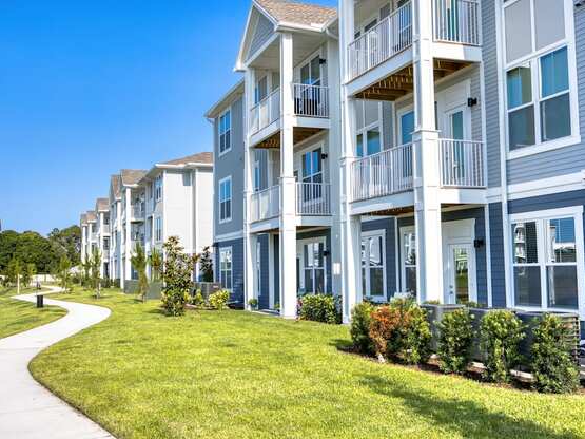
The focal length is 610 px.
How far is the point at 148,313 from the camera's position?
22.4 metres

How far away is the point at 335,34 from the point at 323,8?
3106 millimetres

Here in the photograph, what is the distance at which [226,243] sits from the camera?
29.8 meters

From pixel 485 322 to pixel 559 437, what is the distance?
9.52 feet

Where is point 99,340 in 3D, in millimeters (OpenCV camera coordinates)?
(-4734, 2962, 14776)

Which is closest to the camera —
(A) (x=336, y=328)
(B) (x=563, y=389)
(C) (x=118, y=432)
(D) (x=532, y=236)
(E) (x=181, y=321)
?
(C) (x=118, y=432)

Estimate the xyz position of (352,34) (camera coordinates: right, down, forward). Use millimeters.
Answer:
(1693, -5221, 17196)

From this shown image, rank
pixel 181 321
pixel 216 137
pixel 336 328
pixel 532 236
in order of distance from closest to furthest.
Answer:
pixel 532 236
pixel 336 328
pixel 181 321
pixel 216 137

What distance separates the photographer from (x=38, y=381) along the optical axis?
10108 millimetres

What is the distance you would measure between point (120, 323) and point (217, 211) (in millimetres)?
13120

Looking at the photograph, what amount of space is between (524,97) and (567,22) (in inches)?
65.5

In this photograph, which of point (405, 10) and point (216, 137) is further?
point (216, 137)

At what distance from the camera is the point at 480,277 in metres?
13.9

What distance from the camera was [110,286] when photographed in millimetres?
55261

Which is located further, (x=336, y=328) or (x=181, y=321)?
(x=181, y=321)

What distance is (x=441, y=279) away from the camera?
13.1m

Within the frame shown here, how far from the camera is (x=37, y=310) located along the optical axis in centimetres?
2684

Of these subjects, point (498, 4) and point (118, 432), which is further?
point (498, 4)

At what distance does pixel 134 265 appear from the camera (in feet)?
98.8

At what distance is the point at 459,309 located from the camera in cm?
984

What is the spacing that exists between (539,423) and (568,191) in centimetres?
652

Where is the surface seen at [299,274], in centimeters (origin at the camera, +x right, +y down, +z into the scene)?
(28, 212, 2324)

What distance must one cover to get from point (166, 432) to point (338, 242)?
44.2 feet
